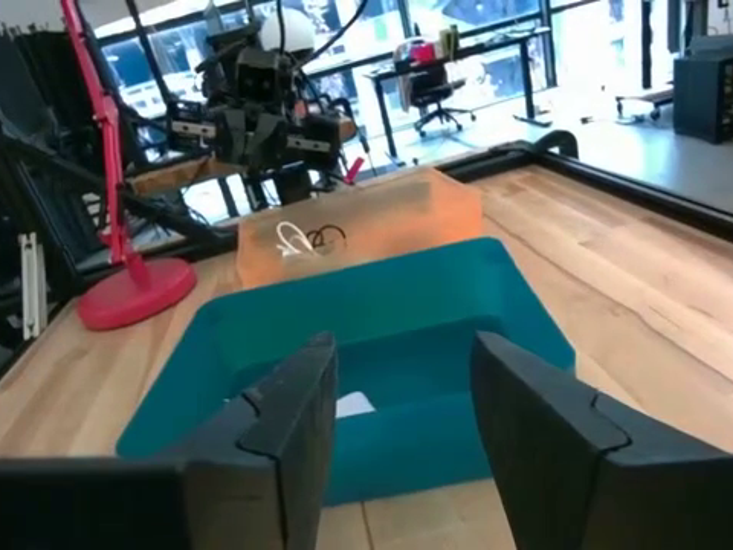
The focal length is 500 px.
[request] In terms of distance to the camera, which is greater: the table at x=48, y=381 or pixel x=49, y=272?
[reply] pixel x=49, y=272
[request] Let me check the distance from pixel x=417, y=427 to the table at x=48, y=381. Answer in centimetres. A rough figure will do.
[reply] 45cm
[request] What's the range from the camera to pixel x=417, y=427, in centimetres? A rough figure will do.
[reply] 25cm
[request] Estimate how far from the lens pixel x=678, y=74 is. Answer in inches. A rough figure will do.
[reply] 113in
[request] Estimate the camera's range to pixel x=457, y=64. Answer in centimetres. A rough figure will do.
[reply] 356cm
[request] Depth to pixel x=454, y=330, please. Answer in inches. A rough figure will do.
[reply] 17in
